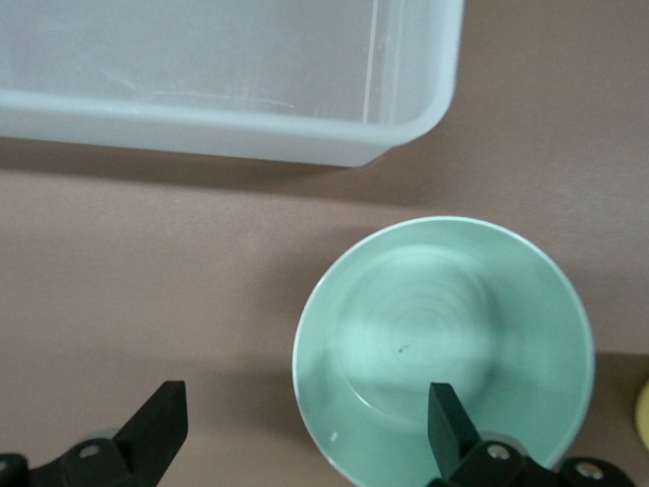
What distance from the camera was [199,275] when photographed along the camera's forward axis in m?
0.208

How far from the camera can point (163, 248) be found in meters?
0.208

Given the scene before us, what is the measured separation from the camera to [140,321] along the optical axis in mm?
209

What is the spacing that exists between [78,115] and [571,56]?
21.7 centimetres

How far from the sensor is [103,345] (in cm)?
21.0

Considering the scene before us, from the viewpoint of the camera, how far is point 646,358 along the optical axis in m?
0.206

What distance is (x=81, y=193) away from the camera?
208 mm

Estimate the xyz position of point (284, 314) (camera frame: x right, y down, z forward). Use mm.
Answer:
(-20, 36, 208)

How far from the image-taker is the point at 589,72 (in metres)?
0.202

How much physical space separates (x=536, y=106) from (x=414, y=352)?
137mm

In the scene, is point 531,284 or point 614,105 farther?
point 614,105

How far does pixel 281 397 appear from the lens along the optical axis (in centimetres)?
21.0

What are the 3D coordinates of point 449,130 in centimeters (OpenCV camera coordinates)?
(6.2, -5.6, 20.4)

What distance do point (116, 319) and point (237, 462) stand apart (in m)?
0.096

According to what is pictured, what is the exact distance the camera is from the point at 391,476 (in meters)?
0.177

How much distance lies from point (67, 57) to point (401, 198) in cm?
17.9

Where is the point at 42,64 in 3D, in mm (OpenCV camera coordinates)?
(-139, -88, 207)

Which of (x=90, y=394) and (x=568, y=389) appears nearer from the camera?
(x=568, y=389)

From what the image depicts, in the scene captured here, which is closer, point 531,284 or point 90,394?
point 531,284

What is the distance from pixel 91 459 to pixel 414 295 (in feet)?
0.490

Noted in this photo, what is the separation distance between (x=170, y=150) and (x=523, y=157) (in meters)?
0.174
